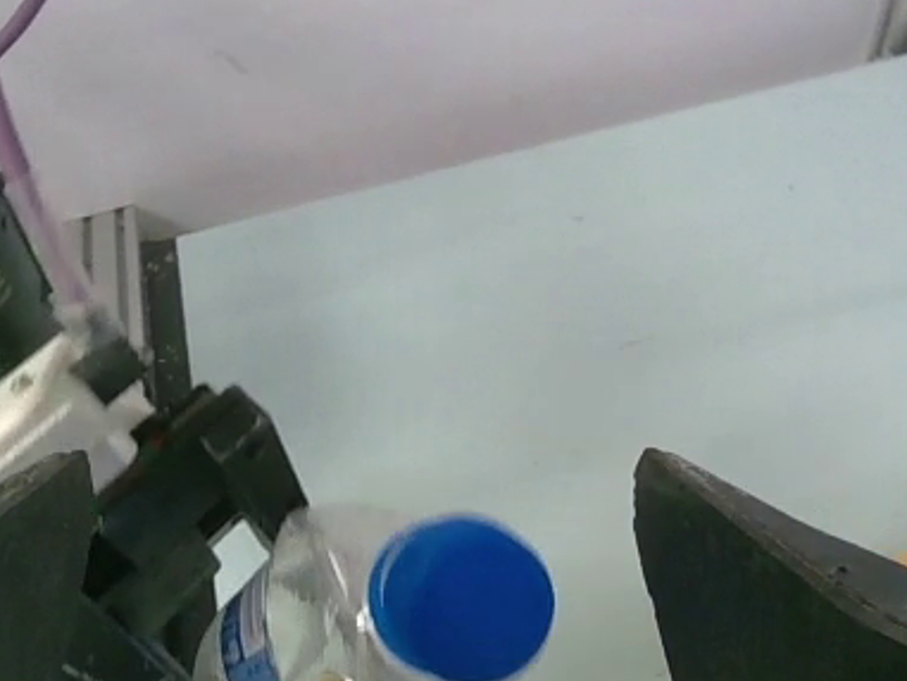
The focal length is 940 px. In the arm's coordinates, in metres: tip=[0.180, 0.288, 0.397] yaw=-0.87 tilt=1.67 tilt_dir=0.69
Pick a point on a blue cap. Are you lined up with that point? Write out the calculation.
Blue cap: at (460, 591)
Spot straight below the gripper: (382, 577)
Gap right in the image ≈ 0.014 m
Gap up in the image ≈ -0.003 m
Image right, in the arm's axes = (cos(yaw), sin(yaw)) = (cos(-0.87), sin(-0.87)) = (0.645, -0.764)
Image up, in the arm's axes = (-sin(yaw), cos(yaw)) = (0.764, 0.645)
Move = gap right × image right + gap up × image up = 0.014 × (0.645, -0.764) + (-0.003) × (0.764, 0.645) = (0.007, -0.013) m
Goal = tip + move = (0.180, 0.288) + (0.007, -0.013) = (0.187, 0.275) m
Length of the move = √(0.007² + (-0.013)²) = 0.015 m
Lined up (within 0.02 m)? 0.015 < 0.02, so yes
